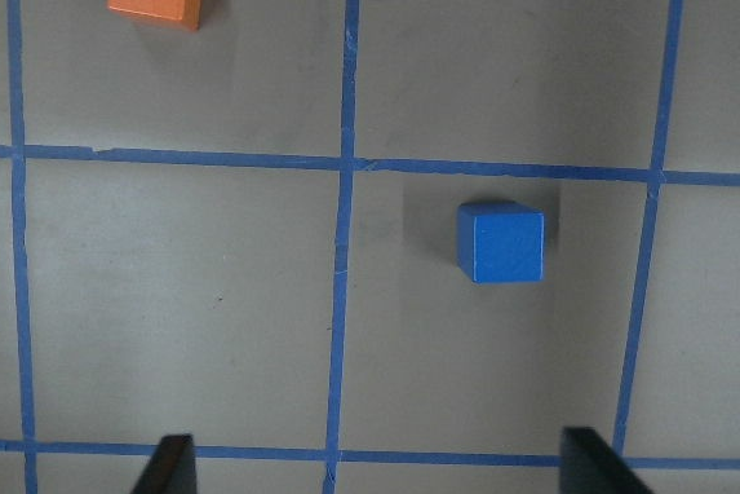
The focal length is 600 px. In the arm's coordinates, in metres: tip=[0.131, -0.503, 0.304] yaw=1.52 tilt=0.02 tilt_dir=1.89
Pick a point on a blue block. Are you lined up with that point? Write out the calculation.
Blue block: at (500, 233)
Where the gripper would land: (338, 262)
Gap right in the picture ≈ 0.110 m
Gap up in the picture ≈ 0.026 m
Picture right, in the arm's axes = (cos(yaw), sin(yaw)) = (cos(1.52), sin(1.52)) = (0.051, 0.999)
Picture up, in the arm's axes = (-sin(yaw), cos(yaw)) = (-0.999, 0.051)
Move = gap right × picture right + gap up × picture up = 0.110 × (0.051, 0.999) + 0.026 × (-0.999, 0.051) = (-0.020, 0.111) m
New position = tip + move = (0.131, -0.503) + (-0.020, 0.111) = (0.111, -0.392) m
Distance to move = √((-0.020)² + 0.111²) = 0.113 m
Lined up (within 0.02 m)? 0.113 ≥ 0.02, so no
